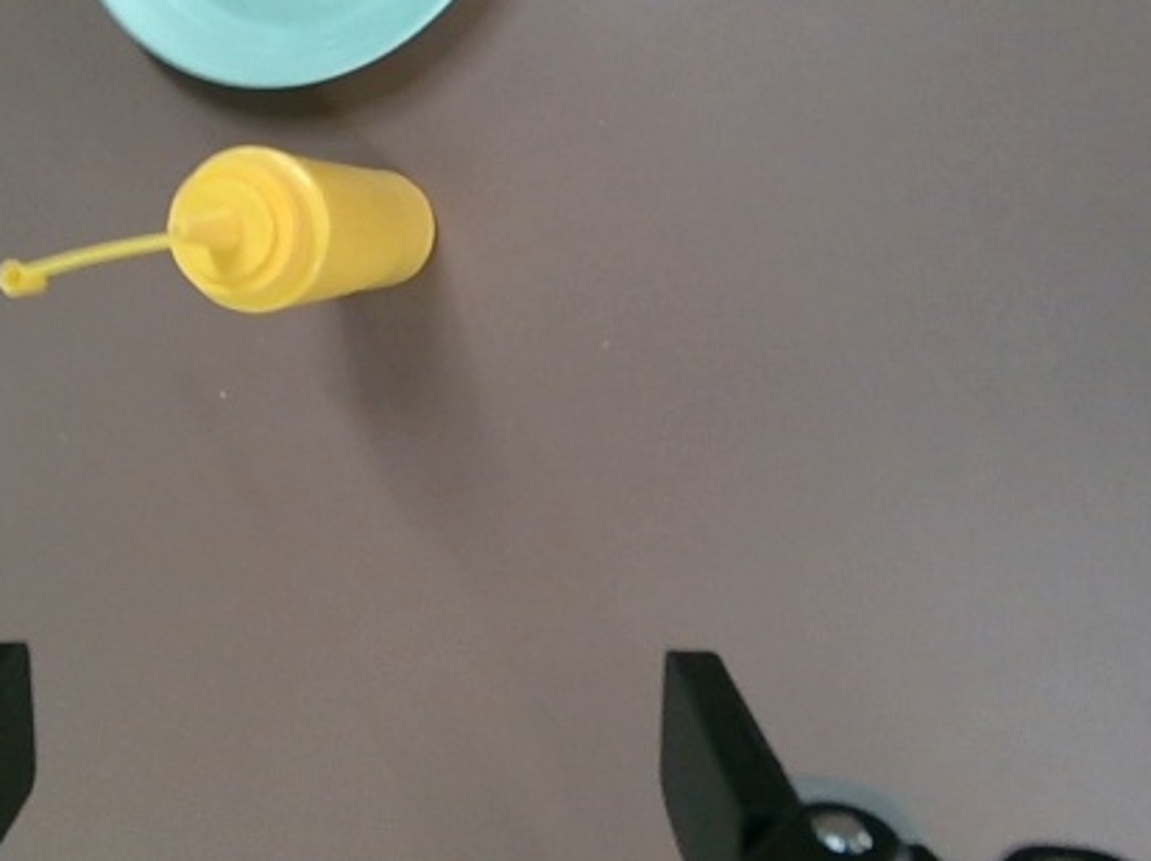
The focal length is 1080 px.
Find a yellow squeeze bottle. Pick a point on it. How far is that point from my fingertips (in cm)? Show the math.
Where the fingertips would meet: at (356, 673), depth: about 16.4 cm
Yellow squeeze bottle: at (274, 232), depth: about 29.2 cm
Ahead = object depth - fingertip depth = 29.2 - 16.4 = 12.8 cm
Right of the fingertips: about -3.1 cm
Down from the fingertips: about -7.3 cm
Distance = sqrt(ahead^2 + right^2 + down^2) = sqrt(12.8^2 + (-3.1)^2 + (-7.3)^2) = 15.1 cm
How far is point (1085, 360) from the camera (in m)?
0.373
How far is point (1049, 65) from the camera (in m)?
0.374
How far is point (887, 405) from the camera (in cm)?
39.0
